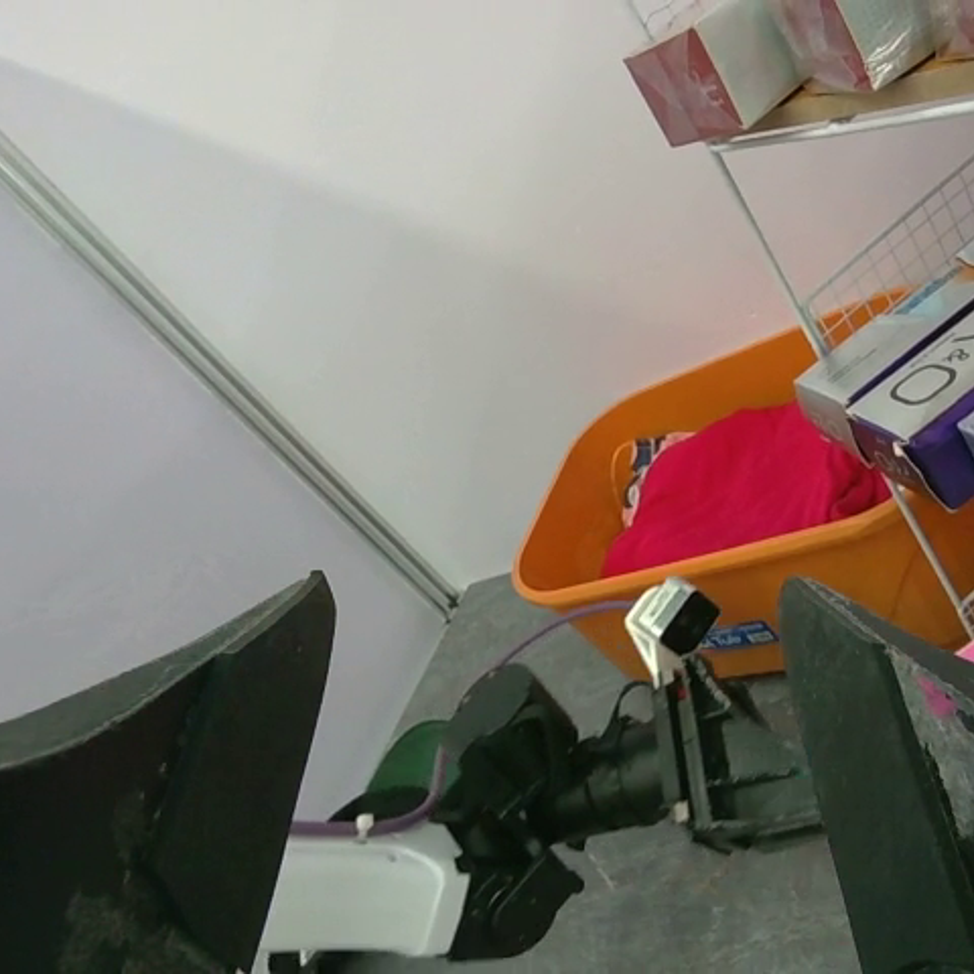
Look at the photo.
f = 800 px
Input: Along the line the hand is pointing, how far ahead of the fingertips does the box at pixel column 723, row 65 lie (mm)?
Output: about 198 millimeters
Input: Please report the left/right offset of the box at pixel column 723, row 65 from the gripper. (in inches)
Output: right 2.2 inches
